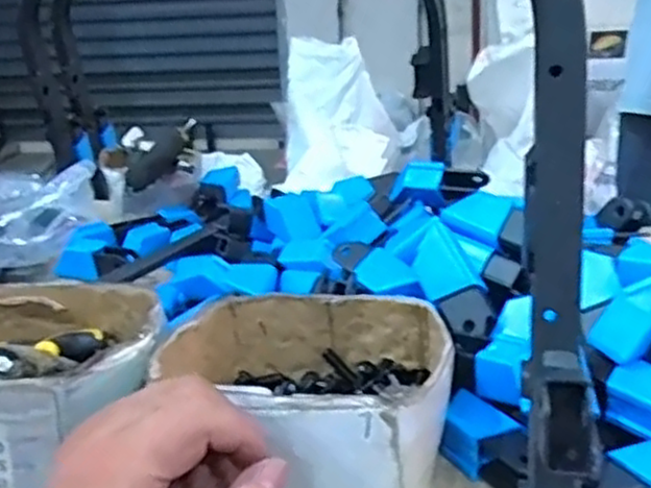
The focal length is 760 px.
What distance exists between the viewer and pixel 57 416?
0.407m

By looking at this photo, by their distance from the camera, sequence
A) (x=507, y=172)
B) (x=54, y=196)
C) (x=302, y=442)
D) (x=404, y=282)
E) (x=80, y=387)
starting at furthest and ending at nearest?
(x=507, y=172) > (x=54, y=196) > (x=404, y=282) > (x=80, y=387) > (x=302, y=442)

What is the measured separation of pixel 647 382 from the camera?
425 mm

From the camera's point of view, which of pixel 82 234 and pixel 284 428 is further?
pixel 82 234

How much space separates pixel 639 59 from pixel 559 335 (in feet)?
3.872

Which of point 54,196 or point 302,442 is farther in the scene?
point 54,196

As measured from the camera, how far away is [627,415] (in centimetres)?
42.9

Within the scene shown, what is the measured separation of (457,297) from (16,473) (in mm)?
287

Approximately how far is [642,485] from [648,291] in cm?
11.8

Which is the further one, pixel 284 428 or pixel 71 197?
pixel 71 197

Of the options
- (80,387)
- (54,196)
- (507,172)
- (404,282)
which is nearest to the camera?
(80,387)

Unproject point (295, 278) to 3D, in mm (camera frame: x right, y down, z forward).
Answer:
(-23, 27, 603)

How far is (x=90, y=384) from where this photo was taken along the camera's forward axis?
415 mm

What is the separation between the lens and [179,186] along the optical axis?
0.857m

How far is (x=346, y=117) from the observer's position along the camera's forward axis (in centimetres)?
239.3

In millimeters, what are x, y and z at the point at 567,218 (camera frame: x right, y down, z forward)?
(82, -9, 258)

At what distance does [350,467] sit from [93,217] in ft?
1.748

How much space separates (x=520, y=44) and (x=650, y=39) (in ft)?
4.771

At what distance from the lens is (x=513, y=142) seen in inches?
98.20

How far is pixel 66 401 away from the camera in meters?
0.408

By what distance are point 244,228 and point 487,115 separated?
6.951 ft

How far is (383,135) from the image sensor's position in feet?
7.726

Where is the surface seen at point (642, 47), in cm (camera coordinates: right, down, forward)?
(54.3, -33.8, 128.2)
